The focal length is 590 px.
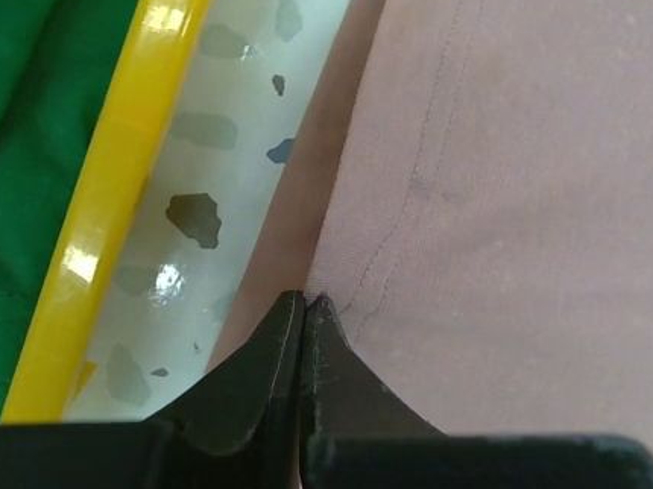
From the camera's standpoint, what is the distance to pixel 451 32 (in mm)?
172

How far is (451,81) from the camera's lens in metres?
0.17

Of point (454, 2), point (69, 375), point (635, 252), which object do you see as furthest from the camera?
point (635, 252)

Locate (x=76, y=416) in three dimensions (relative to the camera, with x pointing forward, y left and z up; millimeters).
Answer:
(199, 82, -56)

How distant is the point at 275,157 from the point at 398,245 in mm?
46

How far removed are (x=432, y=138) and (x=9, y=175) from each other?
113 mm

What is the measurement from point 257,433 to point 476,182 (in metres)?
0.13

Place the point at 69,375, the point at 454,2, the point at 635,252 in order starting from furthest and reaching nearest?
the point at 635,252 > the point at 454,2 > the point at 69,375

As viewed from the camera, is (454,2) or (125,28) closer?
(125,28)

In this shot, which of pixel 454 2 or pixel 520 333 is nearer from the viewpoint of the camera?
pixel 454 2

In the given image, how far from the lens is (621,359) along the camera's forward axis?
0.20m

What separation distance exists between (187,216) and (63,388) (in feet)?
0.23

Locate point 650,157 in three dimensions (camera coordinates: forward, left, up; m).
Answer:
(0.183, -0.103, 0.028)

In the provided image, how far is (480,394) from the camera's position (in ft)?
0.66

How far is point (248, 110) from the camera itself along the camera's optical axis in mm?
177

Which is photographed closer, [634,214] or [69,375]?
[69,375]

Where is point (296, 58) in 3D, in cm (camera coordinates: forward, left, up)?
(17.4, 0.9, 5.6)

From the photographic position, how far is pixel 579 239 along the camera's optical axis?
0.19 metres

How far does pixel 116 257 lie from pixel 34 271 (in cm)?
2.7

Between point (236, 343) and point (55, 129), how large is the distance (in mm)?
87

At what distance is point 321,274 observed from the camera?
17.3 cm

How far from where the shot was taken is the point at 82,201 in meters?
0.12

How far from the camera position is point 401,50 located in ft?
0.56
